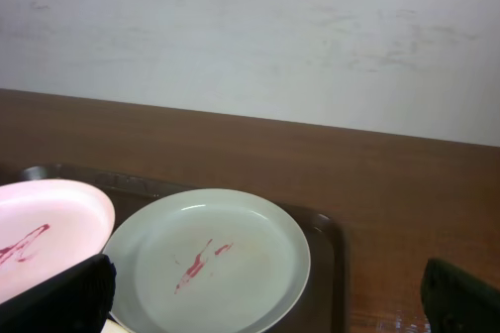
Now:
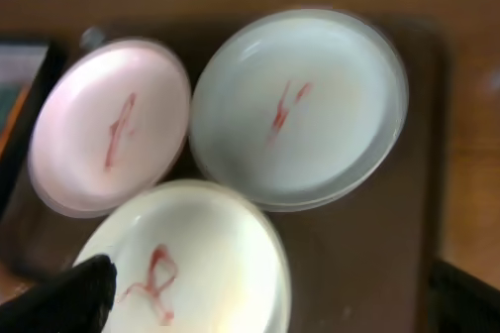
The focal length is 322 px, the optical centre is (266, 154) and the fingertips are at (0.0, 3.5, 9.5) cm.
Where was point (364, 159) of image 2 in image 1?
[273, 313]
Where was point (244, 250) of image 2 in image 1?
out of view
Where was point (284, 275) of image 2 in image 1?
out of view
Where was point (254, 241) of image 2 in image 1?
out of view
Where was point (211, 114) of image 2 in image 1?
[124, 255]
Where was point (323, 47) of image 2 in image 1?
[244, 220]
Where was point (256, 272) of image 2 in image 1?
out of view
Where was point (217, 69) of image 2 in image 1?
[144, 217]
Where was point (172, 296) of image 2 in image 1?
out of view
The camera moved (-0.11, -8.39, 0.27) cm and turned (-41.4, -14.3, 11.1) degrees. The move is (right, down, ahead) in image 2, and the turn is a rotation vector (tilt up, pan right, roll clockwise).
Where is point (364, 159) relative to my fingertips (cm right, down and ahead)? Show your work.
Match in image 1: (273, 313)
Lens distortion: small
Without the rotation = (273, 313) rotated by (41.4, 14.3, -11.1) degrees = (362, 56)
Parallax in y = 56 - 159 = -103 px
Pixels from centre = 56 - 154 = -98 px
Depth = (focal length × move down - pixels from centre × move ahead) / parallax = (322 × (-8.39) - (-98) × 0.27) / (-103) = (-2701.58 - (-26.46)) / (-103) = -2675.12 / (-103) = 26.0 cm
Right of the camera = (x - centre x) × depth / focal length = (364 - 266) × 26.0 / 322 = 7.9 cm
Down from the camera = (y - centre y) × depth / focal length = (159 - 154) × 26.0 / 322 = 0.4 cm
Offset = (right, down, depth) - fingertips = (7.9, 0.4, 26.0) - (0.0, 3.5, 9.5) = (7.9, -3.1, 16.5) cm
Between the fingers? no
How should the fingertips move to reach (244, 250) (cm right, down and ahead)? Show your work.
Match in image 1: out of view, so can't triangulate
Depth by eye ≈ 26.1 cm
Right of the camera = (x - centre x) × depth / focal length = (244 - 266) × 26.1 / 322 = -1.8 cm
Down from the camera = (y - centre y) × depth / focal length = (250 - 154) × 26.1 / 322 = 7.8 cm
Offset = (right, down, depth) - fingertips = (-1.8, 7.8, 26.1) - (0.0, 3.5, 9.5) = (-1.8, 4.3, 16.6) cm
Between the fingers? no
